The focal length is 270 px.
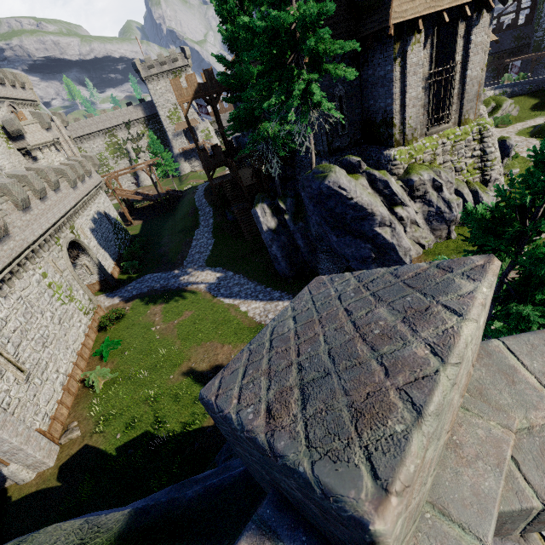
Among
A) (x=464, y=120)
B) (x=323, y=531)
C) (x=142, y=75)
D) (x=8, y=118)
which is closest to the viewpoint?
(x=323, y=531)

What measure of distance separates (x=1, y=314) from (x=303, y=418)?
66.9 ft

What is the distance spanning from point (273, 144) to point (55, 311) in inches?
740

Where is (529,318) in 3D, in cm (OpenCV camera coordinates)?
(545, 99, 579)

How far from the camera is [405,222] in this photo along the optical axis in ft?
50.7

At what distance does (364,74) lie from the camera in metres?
16.0

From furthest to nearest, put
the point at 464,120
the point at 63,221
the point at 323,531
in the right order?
the point at 63,221, the point at 464,120, the point at 323,531

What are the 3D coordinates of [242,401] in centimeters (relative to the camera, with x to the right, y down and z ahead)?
(-16, 66, 140)

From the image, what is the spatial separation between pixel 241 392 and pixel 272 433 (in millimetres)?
397

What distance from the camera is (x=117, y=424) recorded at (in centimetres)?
1493

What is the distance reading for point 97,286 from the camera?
94.3 feet

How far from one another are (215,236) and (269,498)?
101 feet

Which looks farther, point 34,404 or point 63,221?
point 63,221

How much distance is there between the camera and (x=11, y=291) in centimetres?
1609

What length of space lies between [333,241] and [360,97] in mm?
9246

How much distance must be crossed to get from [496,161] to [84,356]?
30.7 m

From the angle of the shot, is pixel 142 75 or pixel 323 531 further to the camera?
pixel 142 75

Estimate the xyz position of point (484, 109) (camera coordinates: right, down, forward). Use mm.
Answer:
(14937, -11511, 19234)

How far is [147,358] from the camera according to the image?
61.6ft

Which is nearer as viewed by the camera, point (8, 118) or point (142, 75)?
point (8, 118)

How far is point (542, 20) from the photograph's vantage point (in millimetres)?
44219

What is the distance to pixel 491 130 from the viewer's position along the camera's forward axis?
16.4 m

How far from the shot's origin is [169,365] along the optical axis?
17641 mm
